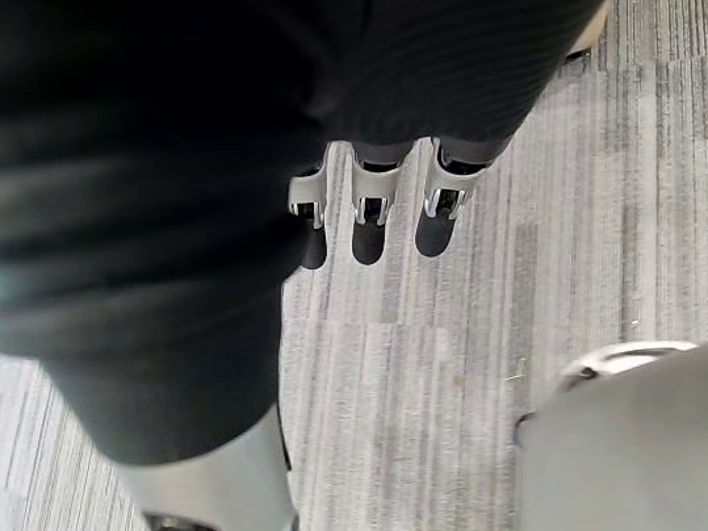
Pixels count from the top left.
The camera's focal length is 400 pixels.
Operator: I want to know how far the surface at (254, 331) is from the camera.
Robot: 65 mm
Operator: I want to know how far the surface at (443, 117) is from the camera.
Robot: 88 mm
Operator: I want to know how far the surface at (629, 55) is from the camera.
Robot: 585 mm
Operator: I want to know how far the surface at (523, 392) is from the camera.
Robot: 540 mm
